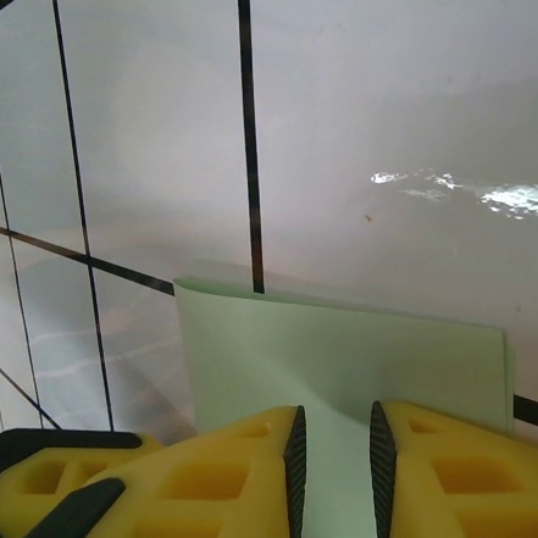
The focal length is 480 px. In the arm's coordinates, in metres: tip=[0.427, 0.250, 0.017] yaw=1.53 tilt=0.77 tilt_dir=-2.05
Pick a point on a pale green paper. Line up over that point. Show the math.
Pale green paper: at (264, 351)
Spot straight below the gripper: (362, 415)
Error right in the image ≈ -0.028 m
Error up in the image ≈ 0.007 m
Image right, in the arm's axes = (cos(yaw), sin(yaw)) = (cos(1.53), sin(1.53)) = (0.041, 0.999)
Image up, in the arm's axes = (-sin(yaw), cos(yaw)) = (-0.999, 0.041)
Move = error right · image right + error up · image up = -0.028 · (0.041, 0.999) + 0.007 · (-0.999, 0.041) = (-0.008, -0.028) m
Target = tip + move = (0.427, 0.250) + (-0.008, -0.028) = (0.419, 0.222) m
Length of the move = √((-0.008)² + (-0.028)²) = 0.029 m
Lined up before moving (within 0.02 m)? 0.029 ≥ 0.02, so no
